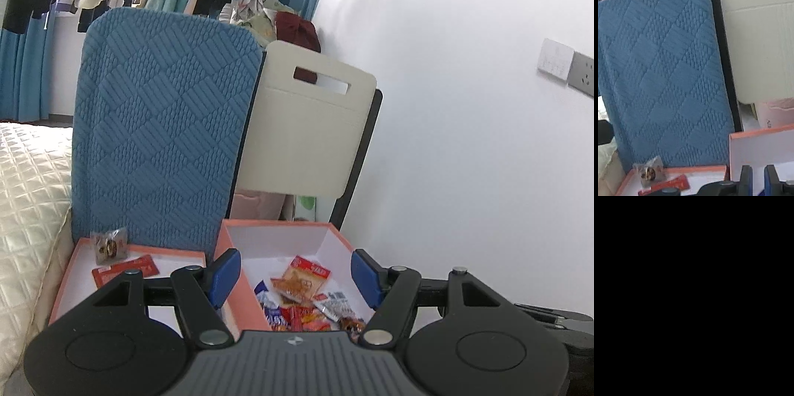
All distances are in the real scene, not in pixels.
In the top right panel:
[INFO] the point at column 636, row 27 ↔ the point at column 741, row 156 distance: 37.2 cm
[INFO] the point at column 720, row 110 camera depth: 56.2 cm
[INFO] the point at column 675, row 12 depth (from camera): 50.2 cm
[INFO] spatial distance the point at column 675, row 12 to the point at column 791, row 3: 23.5 cm
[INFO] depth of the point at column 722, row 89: 54.9 cm
